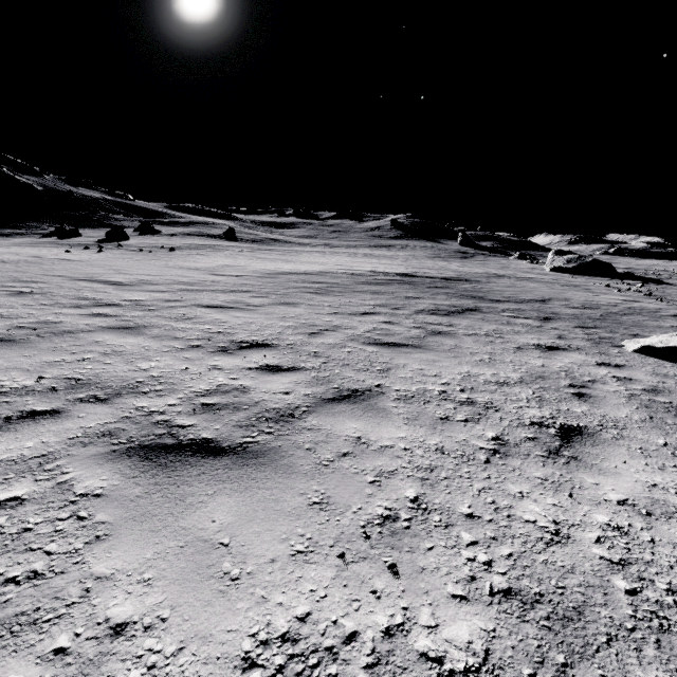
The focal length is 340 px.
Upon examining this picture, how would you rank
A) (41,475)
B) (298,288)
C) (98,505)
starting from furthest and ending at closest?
(298,288) → (41,475) → (98,505)

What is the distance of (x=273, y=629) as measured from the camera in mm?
1366

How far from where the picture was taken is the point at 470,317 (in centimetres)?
941

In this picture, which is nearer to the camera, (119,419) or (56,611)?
(56,611)

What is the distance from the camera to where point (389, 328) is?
23.8ft

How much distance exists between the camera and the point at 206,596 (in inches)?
58.1

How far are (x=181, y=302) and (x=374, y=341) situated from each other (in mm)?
4934

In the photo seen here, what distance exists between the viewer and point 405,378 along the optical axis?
4.44 m

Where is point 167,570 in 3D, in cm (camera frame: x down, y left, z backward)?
(108, 79, -157)

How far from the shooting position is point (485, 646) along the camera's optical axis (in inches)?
54.2

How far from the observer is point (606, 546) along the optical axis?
196 centimetres

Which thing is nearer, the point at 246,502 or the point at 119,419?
the point at 246,502

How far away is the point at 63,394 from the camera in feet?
10.4

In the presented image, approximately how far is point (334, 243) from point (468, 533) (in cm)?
6163

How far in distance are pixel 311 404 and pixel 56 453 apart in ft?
6.57

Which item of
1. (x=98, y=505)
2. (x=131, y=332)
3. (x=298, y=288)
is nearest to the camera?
(x=98, y=505)

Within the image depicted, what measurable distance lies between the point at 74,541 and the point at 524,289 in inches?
767

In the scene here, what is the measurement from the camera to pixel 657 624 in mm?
1532

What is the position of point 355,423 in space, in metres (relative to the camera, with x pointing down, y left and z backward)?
(0.79, -0.16, -3.14)

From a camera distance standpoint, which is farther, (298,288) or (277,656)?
(298,288)

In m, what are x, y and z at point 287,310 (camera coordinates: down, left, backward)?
(-0.68, 1.24, -8.20)

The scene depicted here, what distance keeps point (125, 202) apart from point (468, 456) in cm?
7586

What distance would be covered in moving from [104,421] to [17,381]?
55.0 inches
